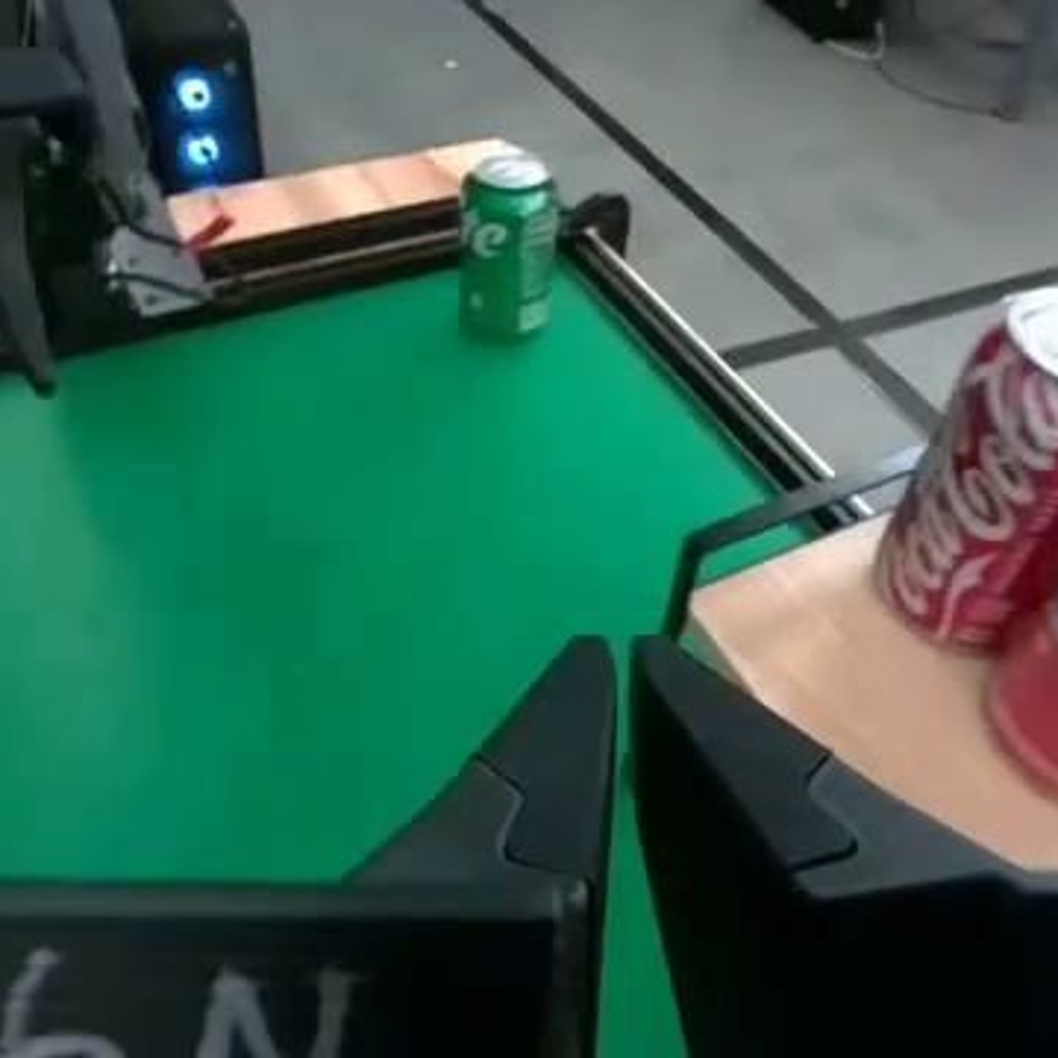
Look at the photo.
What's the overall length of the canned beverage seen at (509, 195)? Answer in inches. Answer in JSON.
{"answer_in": 4.9}
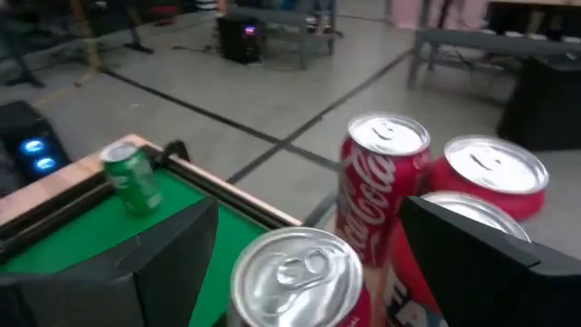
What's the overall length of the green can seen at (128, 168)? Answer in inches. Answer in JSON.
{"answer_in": 5.1}
